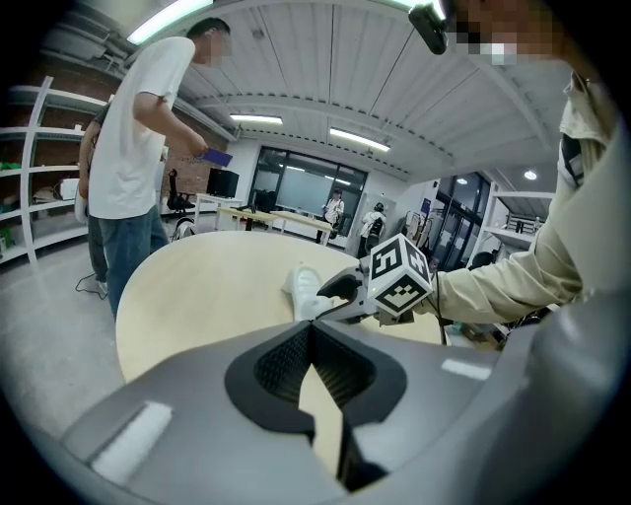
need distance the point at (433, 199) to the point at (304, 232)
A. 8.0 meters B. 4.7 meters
B
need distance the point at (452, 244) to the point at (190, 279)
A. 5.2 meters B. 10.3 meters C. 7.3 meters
C
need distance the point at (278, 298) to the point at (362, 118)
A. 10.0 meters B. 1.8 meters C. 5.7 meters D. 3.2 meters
D
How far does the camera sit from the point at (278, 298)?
0.4 meters
